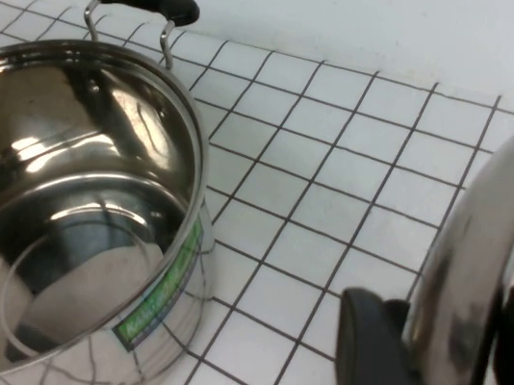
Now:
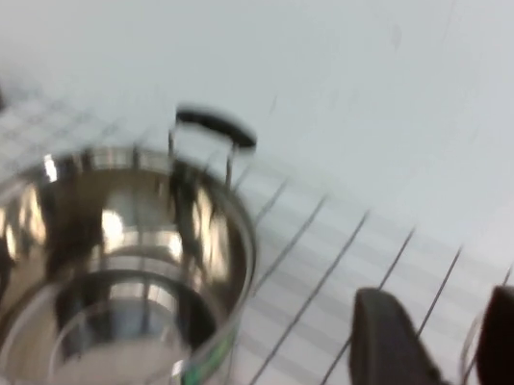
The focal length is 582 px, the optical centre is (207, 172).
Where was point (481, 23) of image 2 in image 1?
out of view
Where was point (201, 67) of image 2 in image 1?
out of view
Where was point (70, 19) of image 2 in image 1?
out of view
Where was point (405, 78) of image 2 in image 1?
out of view
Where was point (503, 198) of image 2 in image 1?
out of view
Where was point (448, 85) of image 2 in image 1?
out of view
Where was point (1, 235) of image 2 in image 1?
out of view
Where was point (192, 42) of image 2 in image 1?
out of view
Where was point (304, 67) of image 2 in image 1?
out of view
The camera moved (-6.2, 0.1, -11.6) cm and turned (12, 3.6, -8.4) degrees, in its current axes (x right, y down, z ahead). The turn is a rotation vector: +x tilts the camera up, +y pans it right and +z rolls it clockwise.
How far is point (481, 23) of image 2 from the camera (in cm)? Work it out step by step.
In image 1: out of view, so can't triangulate
Depth: about 45.5 cm
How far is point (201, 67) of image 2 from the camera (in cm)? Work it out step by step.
In image 1: out of view, so can't triangulate
Depth: about 63.9 cm
